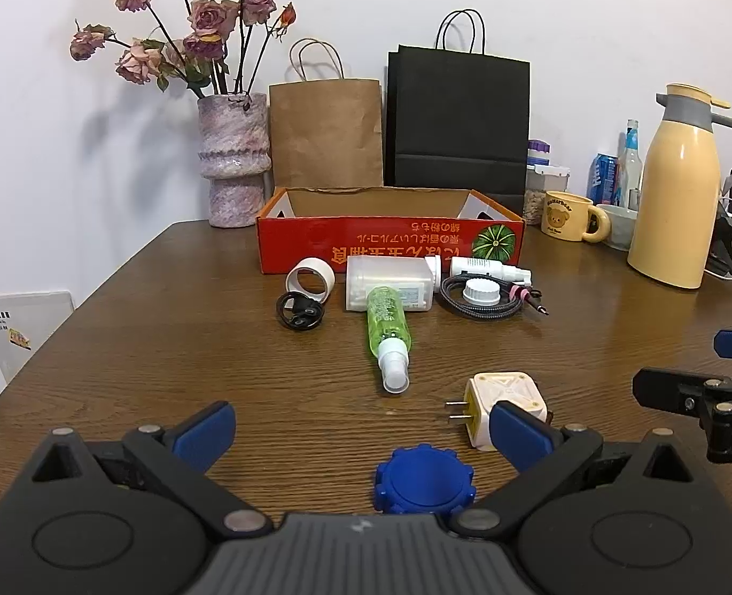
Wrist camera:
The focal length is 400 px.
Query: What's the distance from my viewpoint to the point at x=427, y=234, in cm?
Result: roughly 46.8 cm
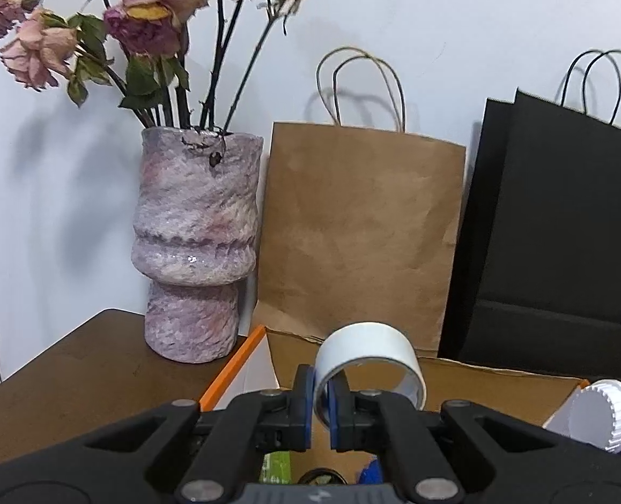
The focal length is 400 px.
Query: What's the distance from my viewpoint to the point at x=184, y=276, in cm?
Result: roughly 36.4 cm
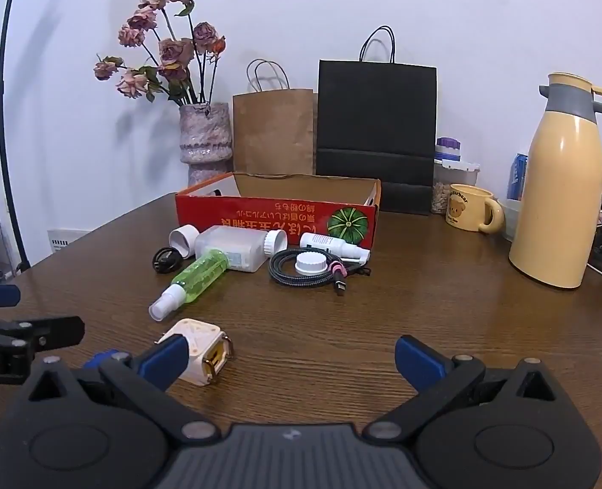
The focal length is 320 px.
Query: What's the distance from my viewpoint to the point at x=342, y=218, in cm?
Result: roughly 44.9 cm
